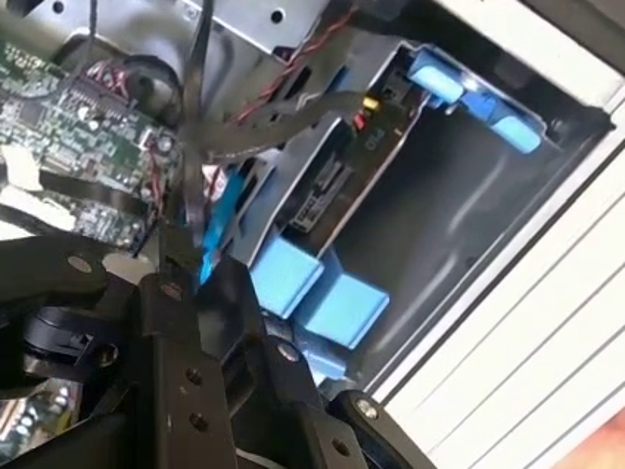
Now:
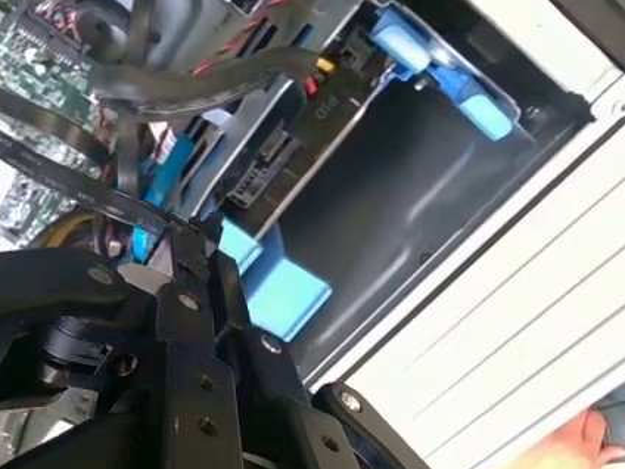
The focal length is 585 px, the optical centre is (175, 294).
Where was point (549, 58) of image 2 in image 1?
[568, 80]
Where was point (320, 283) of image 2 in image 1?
[378, 294]
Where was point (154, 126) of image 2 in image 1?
[205, 169]
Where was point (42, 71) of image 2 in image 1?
[94, 126]
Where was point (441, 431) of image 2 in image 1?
[493, 431]
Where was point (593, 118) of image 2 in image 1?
[613, 126]
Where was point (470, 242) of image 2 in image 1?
[514, 244]
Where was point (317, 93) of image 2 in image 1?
[365, 128]
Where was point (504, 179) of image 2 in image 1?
[538, 185]
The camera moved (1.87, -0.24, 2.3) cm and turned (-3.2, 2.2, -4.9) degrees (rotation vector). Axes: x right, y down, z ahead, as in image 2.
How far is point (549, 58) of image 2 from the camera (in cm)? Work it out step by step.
In image 1: (568, 80)
Lens distortion: small
Without the rotation = (568, 80) rotated by (3.2, -2.2, 4.9) degrees = (562, 82)
Shift in y = 82 - 58 = 24 px
Pixels from centre = 82 - 294 = -212 px
Depth = (focal length · move down - pixels from centre · move ahead) / shift = (585 · (-0.24) - (-212) · 2.3) / 24 = (-140.4 - (-487.6)) / 24 = 347.2 / 24 = 14.5 cm
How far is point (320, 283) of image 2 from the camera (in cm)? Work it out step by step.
In image 1: (378, 294)
Lens distortion: small
Without the rotation = (378, 294) rotated by (3.2, -2.2, 4.9) degrees = (354, 278)
Shift in x = 354 - 320 = 34 px
Pixels from centre = 354 - 175 = 179 px
Depth = (focal length · move right - pixels from centre · move ahead) / shift = (585 · 1.87 - 179 · 2.3) / 34 = (1093.95 - 411.7) / 34 = 682.25 / 34 = 20.1 cm
